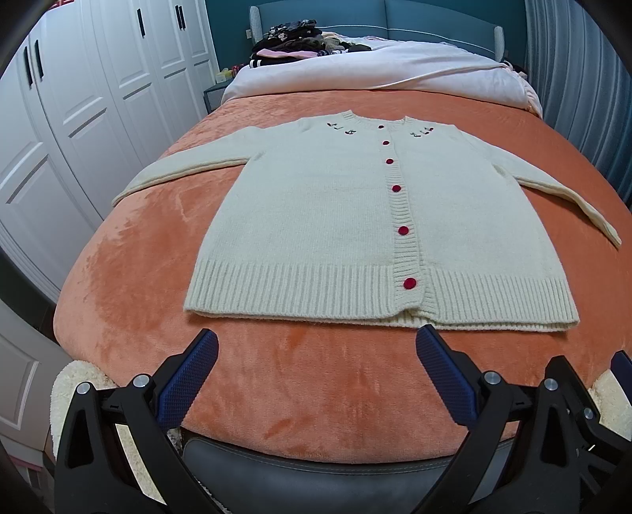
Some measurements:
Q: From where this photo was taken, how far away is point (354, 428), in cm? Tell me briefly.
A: 16.1 cm.
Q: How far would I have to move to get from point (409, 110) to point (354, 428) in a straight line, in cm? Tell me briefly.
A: ~77.8 cm
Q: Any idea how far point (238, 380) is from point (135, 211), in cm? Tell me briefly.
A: Straight line: 39.6 cm.
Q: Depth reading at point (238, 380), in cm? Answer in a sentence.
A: Point (238, 380) sits about 18.9 cm away.
